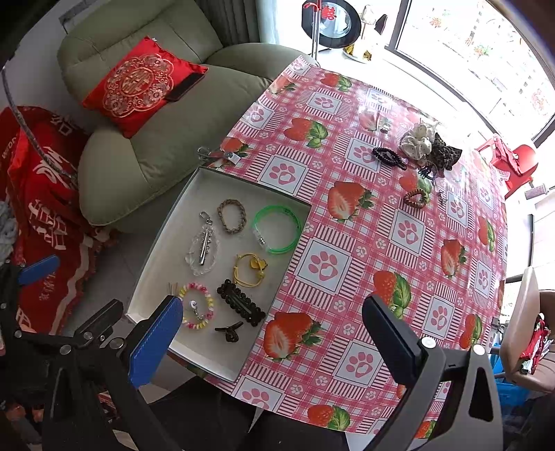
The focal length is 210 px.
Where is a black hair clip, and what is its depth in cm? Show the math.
Pixel: (228, 290)
Opposite edges: (221, 285), (260, 321)
Span in pixels = √((260 − 221)² + (321 − 285)²) = 53 px
Physical span ≈ 7.9 cm
Depth = focal length × physical span ÷ span in pixels = 210 × 7.9 ÷ 53 = 31.3 cm
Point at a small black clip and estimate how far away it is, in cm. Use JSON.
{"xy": [232, 337], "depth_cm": 28.6}
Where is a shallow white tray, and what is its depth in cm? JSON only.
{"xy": [205, 348], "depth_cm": 29.0}
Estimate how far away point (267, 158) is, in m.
0.388
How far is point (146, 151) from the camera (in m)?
0.541
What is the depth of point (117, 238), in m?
0.800
